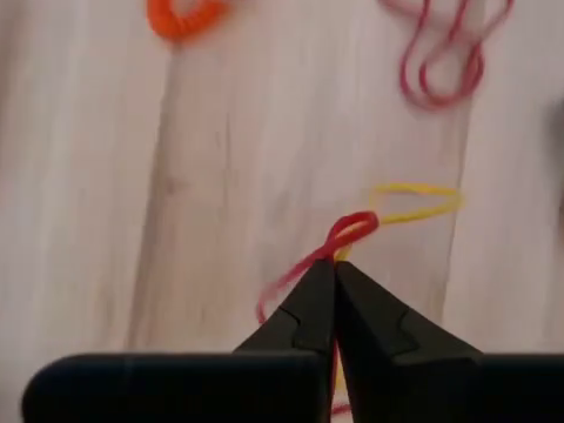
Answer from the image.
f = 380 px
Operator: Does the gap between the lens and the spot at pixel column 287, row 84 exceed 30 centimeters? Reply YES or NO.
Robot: NO
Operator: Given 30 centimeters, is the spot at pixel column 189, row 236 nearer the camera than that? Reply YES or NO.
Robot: YES
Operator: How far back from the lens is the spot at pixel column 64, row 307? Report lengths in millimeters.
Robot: About 173 millimeters.
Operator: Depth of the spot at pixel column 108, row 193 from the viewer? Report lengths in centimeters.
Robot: Approximately 17.5 centimeters.
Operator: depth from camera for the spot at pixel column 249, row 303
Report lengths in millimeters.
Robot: Somewhere near 169 millimeters.
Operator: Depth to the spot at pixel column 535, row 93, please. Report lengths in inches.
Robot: Roughly 6.6 inches.
